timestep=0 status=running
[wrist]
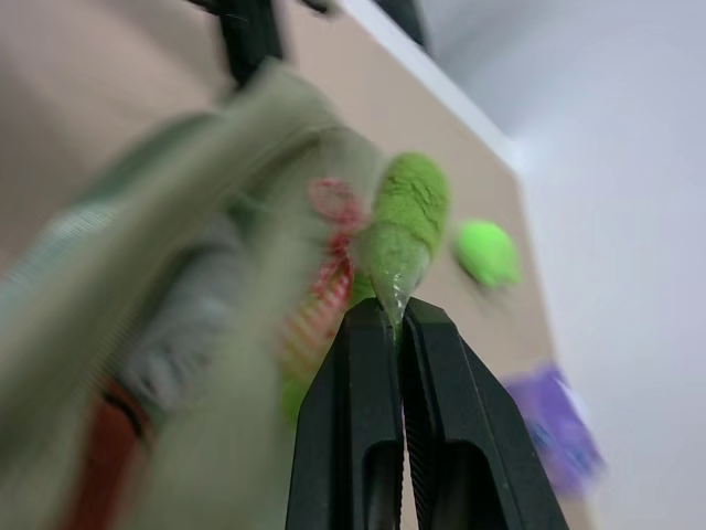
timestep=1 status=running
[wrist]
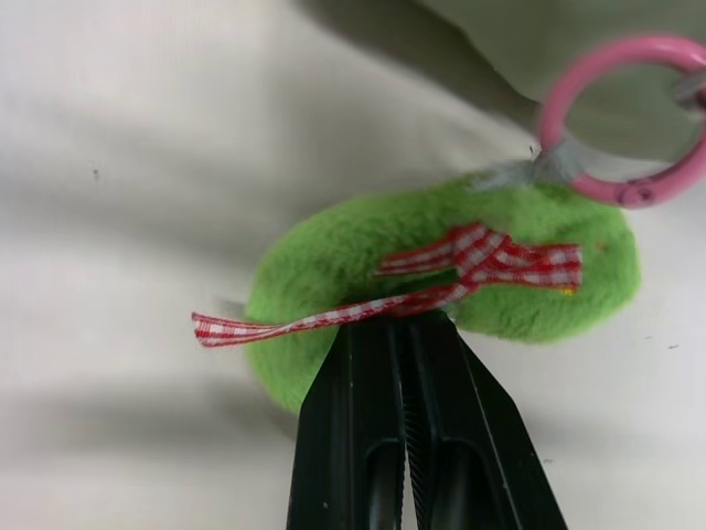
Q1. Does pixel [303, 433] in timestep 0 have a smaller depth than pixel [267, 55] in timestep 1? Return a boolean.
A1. True

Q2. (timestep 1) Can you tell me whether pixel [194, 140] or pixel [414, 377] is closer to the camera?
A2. Pixel [414, 377].

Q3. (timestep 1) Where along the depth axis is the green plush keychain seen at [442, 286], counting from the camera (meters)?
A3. Approx. 0.084 meters.

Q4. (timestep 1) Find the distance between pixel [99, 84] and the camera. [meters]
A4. Approx. 0.096 meters.

